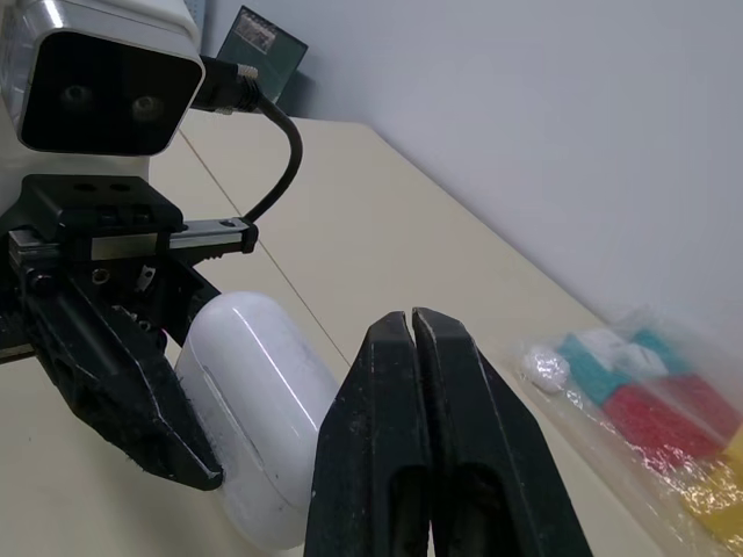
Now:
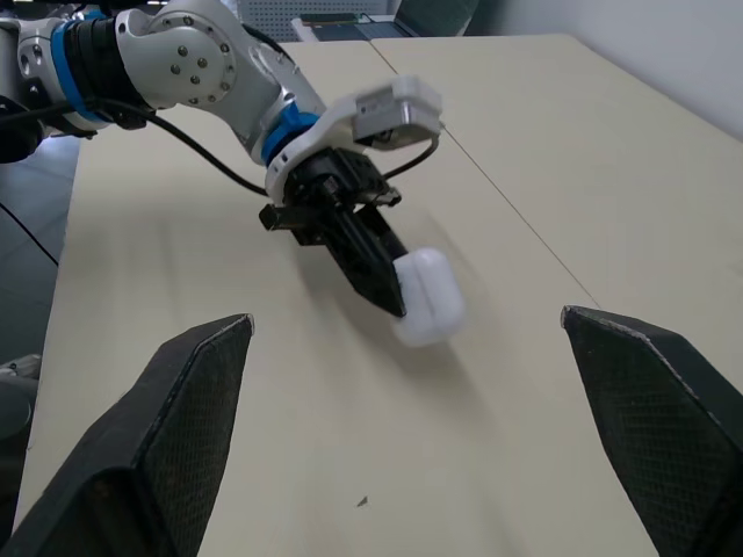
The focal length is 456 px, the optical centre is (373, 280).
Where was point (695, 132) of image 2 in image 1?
[467, 223]
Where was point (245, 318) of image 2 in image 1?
on the gripper
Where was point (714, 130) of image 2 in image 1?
[481, 221]
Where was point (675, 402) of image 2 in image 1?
on the gripper
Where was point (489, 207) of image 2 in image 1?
[281, 300]
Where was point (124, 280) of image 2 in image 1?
out of view
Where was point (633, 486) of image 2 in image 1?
on the gripper
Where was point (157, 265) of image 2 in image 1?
out of view
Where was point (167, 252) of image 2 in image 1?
out of view
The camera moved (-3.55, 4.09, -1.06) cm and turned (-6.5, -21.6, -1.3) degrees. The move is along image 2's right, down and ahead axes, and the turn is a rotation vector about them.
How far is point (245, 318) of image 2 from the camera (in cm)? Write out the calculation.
Same point in image 1: it moves with the camera, so can't triangulate
Estimated depth ≈ 9.9 cm
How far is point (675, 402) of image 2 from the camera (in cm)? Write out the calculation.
Same point in image 1: it moves with the camera, so can't triangulate
Estimated depth ≈ 6.6 cm
